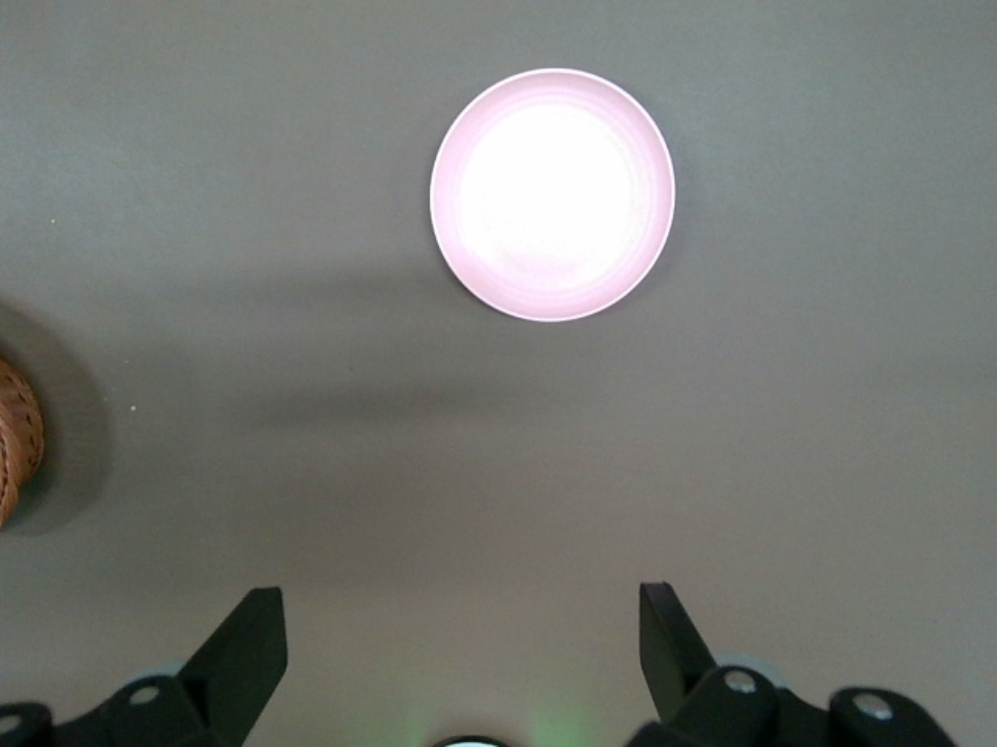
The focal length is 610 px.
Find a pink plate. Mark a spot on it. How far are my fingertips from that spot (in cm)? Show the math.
Where the fingertips would meet: at (462, 595), depth ≈ 16.4 cm
Pink plate: at (552, 190), depth ≈ 49.6 cm
Forward = object depth - fingertip depth = 49.6 - 16.4 = 33.2 cm
Right of the fingertips ≈ 5.2 cm
Down from the fingertips ≈ -21.3 cm
Distance = √(forward² + right² + down²) = √(33.2² + 5.2² + (-21.3)²) = 39.8 cm
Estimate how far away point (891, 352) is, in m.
0.529
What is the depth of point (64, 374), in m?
0.565
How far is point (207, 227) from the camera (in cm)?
52.2
